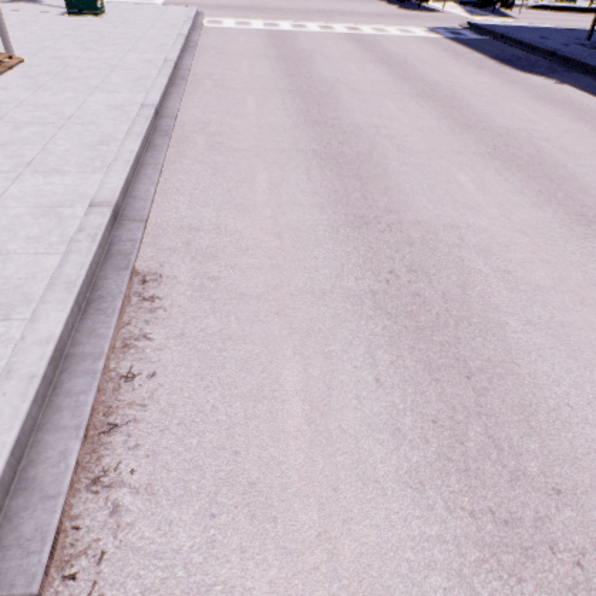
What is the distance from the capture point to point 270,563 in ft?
9.52

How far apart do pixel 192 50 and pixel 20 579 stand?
18128 millimetres

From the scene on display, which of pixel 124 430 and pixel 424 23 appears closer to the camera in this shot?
pixel 124 430

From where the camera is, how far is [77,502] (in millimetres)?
3198

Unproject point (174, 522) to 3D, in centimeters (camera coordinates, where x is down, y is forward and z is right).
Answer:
(161, 311, -88)

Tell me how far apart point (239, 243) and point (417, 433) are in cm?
365

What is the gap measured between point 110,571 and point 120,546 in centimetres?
16

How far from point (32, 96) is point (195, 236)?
7.23 metres

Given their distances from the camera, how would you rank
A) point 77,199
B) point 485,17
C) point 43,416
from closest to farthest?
point 43,416, point 77,199, point 485,17

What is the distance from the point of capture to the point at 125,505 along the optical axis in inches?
126

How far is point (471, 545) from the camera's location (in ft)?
10.0

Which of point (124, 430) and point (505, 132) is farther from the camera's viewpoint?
point (505, 132)

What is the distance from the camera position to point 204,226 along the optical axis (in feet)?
22.1

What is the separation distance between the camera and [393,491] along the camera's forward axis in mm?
3384

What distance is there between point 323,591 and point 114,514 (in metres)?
1.57

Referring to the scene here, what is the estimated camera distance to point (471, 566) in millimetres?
2940

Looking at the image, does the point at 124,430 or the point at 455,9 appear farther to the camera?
the point at 455,9

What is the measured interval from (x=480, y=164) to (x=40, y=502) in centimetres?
933

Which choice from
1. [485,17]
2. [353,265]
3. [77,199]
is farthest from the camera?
[485,17]

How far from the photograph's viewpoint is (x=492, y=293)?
567 centimetres

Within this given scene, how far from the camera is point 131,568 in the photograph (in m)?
2.84

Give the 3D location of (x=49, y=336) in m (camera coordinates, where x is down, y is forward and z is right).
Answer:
(0.38, 4.22, -2.30)

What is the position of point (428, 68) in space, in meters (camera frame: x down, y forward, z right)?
(-8.13, 17.26, 4.73)
